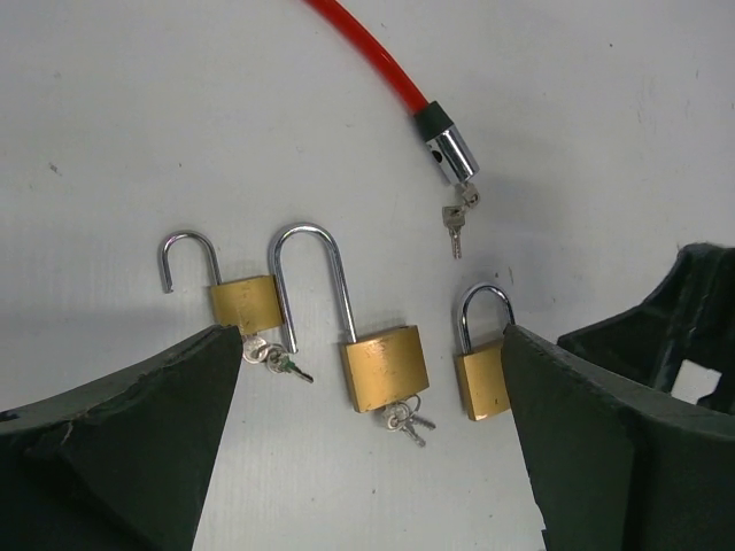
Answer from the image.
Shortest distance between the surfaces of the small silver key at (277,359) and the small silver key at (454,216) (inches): 5.7 in
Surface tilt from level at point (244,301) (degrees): 2°
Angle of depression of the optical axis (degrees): 61°
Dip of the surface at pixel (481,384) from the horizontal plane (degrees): 6°
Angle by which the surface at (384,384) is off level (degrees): 7°
